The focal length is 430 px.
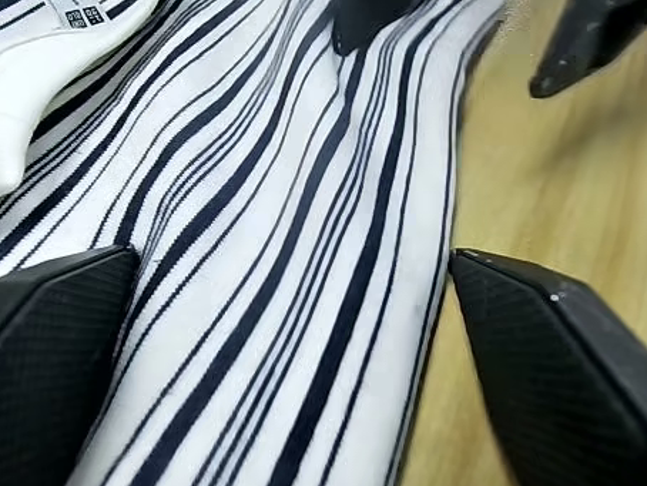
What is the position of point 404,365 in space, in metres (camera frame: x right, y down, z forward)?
(0.015, 0.023, 0.083)

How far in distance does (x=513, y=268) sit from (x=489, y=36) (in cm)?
10.0

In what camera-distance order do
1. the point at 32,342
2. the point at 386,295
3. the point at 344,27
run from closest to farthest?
1. the point at 32,342
2. the point at 386,295
3. the point at 344,27

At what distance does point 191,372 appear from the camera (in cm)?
8.0

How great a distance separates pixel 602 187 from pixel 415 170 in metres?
0.05

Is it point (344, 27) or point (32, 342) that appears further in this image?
point (344, 27)

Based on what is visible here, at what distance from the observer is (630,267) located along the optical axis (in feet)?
0.35

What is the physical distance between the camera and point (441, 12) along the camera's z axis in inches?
6.12

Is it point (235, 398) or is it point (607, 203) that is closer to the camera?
point (235, 398)

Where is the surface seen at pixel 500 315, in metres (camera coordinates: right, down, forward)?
(0.031, 0.013, 0.077)

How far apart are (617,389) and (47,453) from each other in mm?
80

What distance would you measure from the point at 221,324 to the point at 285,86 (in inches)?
2.88

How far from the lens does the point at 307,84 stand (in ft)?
0.41

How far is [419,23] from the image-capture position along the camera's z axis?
0.498 feet

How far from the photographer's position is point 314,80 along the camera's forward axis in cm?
12.5

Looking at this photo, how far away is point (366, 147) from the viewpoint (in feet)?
0.37

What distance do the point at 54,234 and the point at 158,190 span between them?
24 millimetres

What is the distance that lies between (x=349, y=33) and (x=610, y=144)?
84mm

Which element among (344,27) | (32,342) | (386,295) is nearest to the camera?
(32,342)

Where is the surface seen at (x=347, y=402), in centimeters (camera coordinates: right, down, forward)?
(0.4, 2.9, 7.8)

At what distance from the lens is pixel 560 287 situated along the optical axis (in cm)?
6.7

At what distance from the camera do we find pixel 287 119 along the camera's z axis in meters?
0.12

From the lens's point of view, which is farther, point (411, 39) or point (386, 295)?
point (411, 39)
